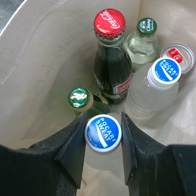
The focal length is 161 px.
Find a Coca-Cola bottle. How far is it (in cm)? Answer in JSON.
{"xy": [112, 61], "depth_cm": 18.2}
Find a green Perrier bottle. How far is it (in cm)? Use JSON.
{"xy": [80, 99], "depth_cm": 17.9}
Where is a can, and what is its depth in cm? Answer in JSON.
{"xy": [178, 55], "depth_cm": 24.4}
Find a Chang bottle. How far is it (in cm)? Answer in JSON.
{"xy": [143, 38], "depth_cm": 23.0}
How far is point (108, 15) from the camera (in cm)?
13.5
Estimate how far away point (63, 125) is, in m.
0.322
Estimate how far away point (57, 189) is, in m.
0.072
